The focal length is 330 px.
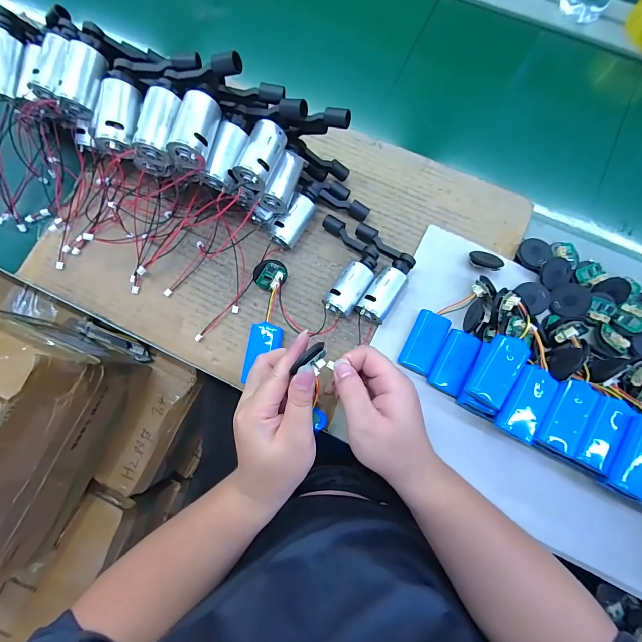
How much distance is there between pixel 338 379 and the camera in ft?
0.916

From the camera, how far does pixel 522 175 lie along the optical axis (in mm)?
796

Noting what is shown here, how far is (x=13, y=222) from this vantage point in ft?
1.369

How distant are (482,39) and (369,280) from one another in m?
0.697

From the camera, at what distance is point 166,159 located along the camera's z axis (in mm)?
319

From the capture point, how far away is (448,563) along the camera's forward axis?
29.1cm

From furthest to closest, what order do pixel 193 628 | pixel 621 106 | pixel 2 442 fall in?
pixel 621 106 → pixel 2 442 → pixel 193 628

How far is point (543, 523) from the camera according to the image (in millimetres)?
339

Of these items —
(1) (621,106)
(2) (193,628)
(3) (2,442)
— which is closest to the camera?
(2) (193,628)

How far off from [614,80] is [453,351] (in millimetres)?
564

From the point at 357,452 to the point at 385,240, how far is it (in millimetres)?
255

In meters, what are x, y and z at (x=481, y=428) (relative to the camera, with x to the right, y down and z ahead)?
(0.175, 0.117, 0.364)

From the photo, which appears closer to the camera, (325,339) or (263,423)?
(263,423)

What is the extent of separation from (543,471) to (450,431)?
3.96 inches

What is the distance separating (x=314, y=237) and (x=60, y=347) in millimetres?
411

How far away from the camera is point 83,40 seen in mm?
333

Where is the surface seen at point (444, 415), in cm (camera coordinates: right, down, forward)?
(13.6, 10.4, 36.8)

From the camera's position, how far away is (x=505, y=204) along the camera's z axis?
16.21 inches

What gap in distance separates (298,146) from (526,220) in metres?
0.287

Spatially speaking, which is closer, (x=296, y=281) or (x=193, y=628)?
(x=193, y=628)

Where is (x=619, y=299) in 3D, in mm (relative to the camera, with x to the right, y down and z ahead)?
(331, -24, 371)

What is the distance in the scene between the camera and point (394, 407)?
0.267m

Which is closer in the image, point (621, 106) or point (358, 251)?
point (358, 251)
